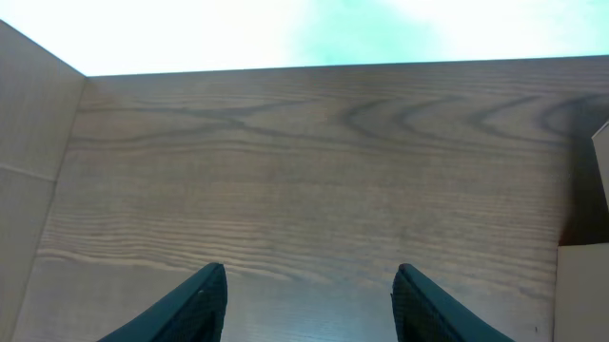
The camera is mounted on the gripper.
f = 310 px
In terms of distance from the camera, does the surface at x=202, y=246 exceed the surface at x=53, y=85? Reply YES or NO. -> NO
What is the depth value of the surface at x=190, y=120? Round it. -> 55 cm
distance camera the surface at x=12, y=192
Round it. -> 50 cm
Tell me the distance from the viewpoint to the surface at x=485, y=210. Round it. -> 43 cm
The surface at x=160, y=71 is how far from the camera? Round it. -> 59 cm
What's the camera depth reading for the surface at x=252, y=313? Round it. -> 44 cm
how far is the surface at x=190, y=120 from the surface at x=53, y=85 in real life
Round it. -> 26 cm
